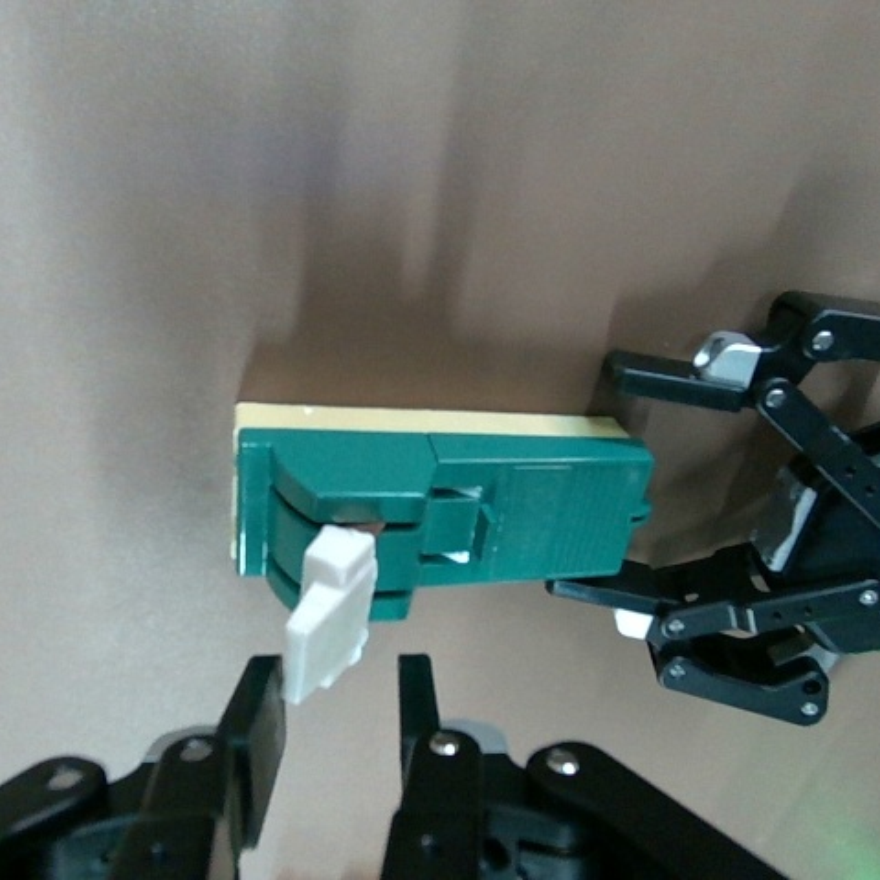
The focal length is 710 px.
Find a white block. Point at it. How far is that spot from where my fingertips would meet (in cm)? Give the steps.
Where the fingertips would meet: pixel (366, 701), depth ≈ 16.4 cm
White block: pixel (325, 616), depth ≈ 14.8 cm
Forward = object depth - fingertip depth = 14.8 - 16.4 = -1.6 cm
Right of the fingertips ≈ -0.8 cm
Down from the fingertips ≈ -2.4 cm
Total distance = sqrt(forward^2 + right^2 + down^2) = sqrt((-1.6)^2 + (-0.8)^2 + (-2.4)^2) = 3.0 cm
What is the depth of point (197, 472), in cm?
20.9
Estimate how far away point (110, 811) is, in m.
0.106
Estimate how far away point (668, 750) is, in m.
0.331
